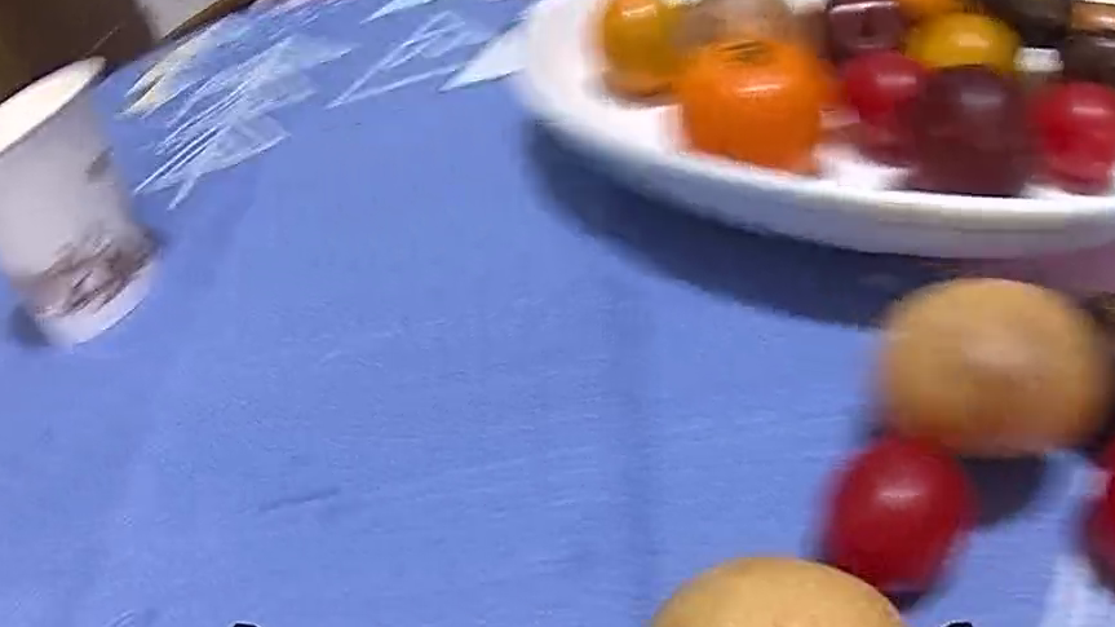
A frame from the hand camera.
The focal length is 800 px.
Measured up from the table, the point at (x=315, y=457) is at 0.0 centimeters.
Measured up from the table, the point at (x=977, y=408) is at 3.1 centimeters.
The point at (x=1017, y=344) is 4.1 centimeters above the table.
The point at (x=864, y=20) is 3.8 centimeters above the table.
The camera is 13.0 centimeters above the table.
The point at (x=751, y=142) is 3.0 centimeters above the table.
